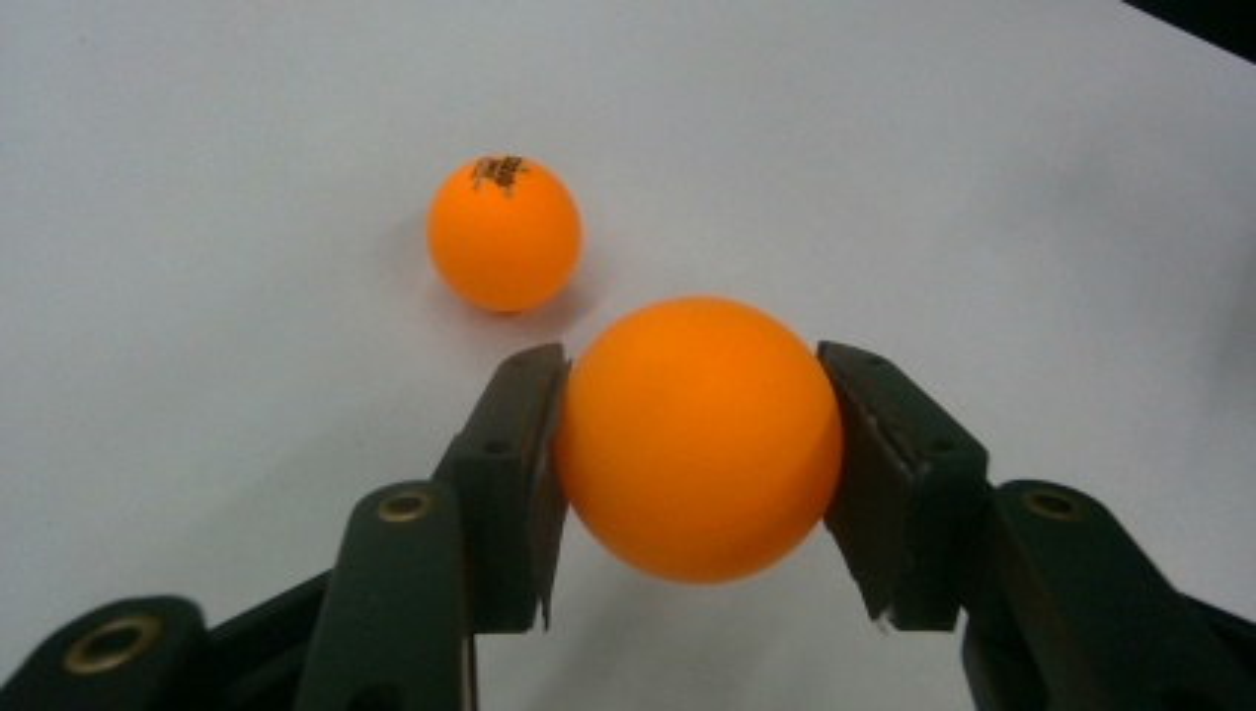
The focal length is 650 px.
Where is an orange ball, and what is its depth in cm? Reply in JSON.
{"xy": [700, 425], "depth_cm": 6.9}
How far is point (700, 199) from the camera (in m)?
0.22
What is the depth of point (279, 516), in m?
0.14
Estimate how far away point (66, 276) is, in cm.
16.7
